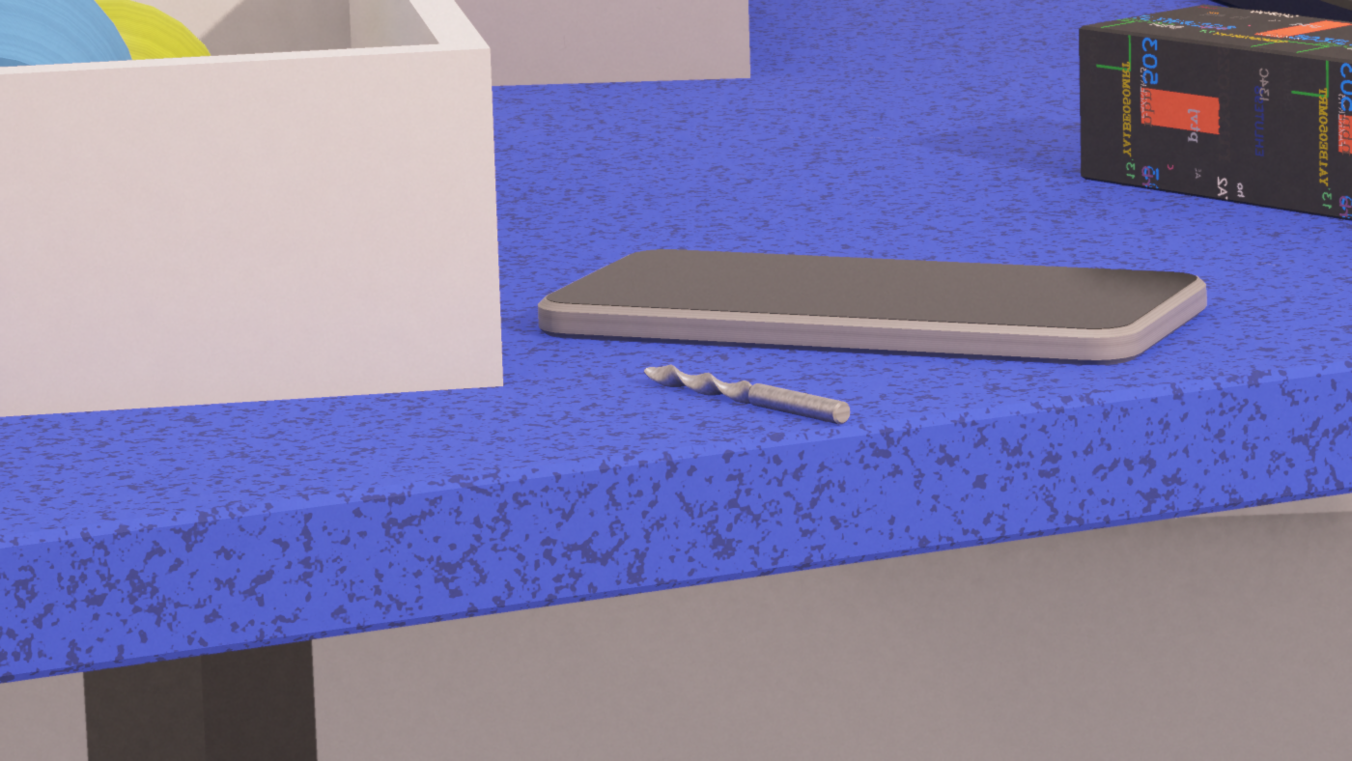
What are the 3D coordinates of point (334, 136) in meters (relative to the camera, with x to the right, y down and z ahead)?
(-0.074, -0.053, 1.211)

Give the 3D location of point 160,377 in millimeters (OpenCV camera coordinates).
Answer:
(-112, -1, 1216)

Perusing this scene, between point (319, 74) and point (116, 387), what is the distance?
0.267ft

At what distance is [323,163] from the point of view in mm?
1212

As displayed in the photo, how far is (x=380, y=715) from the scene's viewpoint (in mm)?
4423

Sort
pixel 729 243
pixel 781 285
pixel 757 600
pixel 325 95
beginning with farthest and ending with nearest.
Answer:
pixel 757 600 → pixel 729 243 → pixel 781 285 → pixel 325 95

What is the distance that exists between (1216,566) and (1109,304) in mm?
3574

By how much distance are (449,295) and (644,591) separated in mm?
95

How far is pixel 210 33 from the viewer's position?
4.772 feet

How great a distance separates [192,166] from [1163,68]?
31.7 centimetres

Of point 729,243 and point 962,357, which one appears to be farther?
point 729,243

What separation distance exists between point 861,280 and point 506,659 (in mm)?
3303

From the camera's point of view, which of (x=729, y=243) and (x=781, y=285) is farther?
(x=729, y=243)

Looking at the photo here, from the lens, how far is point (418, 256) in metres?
1.219

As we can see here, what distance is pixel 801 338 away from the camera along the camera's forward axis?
1.252 m

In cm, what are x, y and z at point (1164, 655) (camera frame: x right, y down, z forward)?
(39.5, 22.3, 452.5)

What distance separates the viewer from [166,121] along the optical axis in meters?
1.205

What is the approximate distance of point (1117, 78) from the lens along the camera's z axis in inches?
56.58

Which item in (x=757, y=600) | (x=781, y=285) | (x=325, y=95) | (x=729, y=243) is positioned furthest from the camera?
(x=757, y=600)

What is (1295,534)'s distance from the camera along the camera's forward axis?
490.6cm

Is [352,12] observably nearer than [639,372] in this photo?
No

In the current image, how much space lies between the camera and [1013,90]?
5.236ft

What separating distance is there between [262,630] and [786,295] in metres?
0.194
